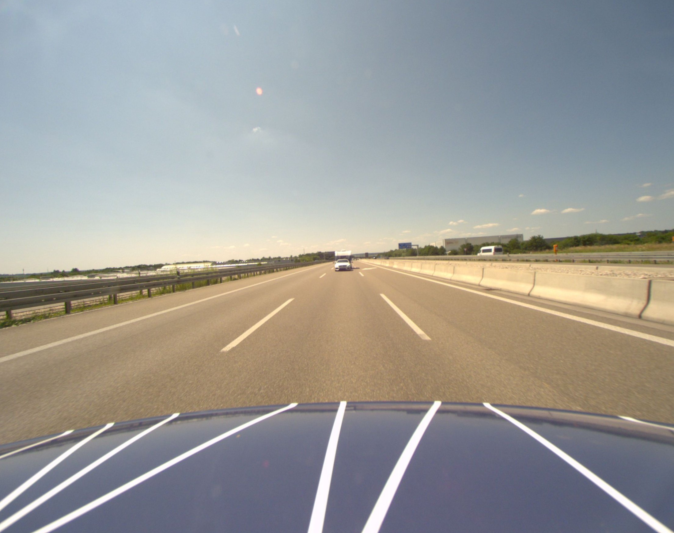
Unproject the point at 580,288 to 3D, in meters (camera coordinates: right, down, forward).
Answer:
(6.62, 0.59, 7.40)

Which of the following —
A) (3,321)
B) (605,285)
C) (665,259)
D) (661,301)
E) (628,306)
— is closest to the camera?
(661,301)

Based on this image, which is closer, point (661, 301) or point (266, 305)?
point (661, 301)

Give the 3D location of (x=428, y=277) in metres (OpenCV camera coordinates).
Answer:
(6.47, 0.77, 19.54)

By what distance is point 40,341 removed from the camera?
6.64m

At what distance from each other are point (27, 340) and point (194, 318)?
3.48 meters

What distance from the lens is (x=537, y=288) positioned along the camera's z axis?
9076 mm

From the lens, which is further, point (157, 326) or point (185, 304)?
point (185, 304)

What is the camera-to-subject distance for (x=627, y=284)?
6.22 metres

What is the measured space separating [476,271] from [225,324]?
11.5 meters

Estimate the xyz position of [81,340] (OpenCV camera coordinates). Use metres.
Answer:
(-5.84, 1.68, 6.56)

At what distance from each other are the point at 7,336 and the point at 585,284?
14.9 metres

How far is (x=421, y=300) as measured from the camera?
10.1 metres

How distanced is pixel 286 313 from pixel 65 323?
6599 mm

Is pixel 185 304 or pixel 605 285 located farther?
pixel 185 304

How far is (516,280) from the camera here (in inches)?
403

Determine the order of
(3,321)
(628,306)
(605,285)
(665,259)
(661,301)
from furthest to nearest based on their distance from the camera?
(665,259)
(3,321)
(605,285)
(628,306)
(661,301)

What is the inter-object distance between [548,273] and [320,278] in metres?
15.7

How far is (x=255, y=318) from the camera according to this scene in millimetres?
8168

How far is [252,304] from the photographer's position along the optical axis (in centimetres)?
1063

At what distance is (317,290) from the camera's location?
14526 mm

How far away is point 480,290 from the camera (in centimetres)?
1211

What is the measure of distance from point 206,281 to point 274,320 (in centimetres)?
1462
